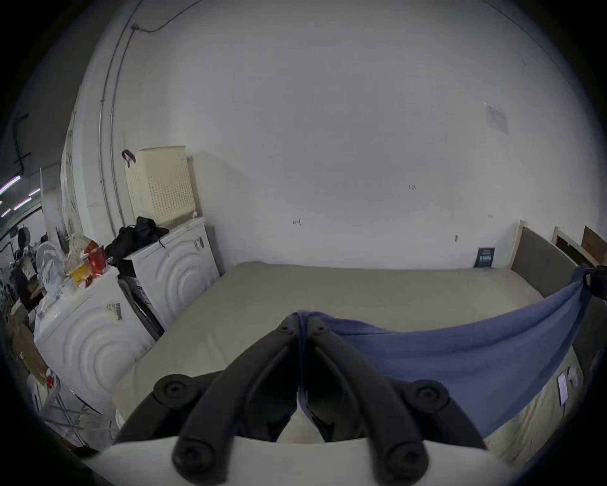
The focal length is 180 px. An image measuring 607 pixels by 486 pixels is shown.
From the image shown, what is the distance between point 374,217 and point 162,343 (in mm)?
1178

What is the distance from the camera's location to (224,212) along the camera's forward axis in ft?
3.617

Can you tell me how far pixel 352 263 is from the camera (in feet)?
3.398

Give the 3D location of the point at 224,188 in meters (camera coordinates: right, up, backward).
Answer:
(-0.503, 0.354, -1.033)

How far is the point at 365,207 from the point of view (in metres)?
0.894

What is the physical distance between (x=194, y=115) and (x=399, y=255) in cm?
160.5

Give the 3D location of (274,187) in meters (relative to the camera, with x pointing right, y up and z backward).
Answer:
(-0.165, 0.314, -0.966)

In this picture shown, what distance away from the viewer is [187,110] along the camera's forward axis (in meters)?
0.852

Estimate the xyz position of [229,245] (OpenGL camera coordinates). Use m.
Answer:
(-0.525, -0.011, -1.201)

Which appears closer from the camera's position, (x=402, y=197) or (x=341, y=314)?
(x=341, y=314)

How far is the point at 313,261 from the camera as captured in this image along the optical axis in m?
1.093

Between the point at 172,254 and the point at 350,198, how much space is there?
3.233 ft

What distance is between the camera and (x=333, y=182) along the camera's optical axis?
2.904ft

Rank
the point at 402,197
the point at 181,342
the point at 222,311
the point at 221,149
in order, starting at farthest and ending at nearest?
the point at 221,149
the point at 402,197
the point at 222,311
the point at 181,342

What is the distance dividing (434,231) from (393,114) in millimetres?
667

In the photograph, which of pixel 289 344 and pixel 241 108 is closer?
pixel 289 344

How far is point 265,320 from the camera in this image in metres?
0.677

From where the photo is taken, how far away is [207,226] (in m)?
1.181

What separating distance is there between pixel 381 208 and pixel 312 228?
1.302ft

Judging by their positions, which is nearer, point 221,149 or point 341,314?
point 341,314

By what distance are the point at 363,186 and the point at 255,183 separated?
598 millimetres

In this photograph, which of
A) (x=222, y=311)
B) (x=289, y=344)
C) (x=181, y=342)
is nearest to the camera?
(x=289, y=344)

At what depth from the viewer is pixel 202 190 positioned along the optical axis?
3.533ft
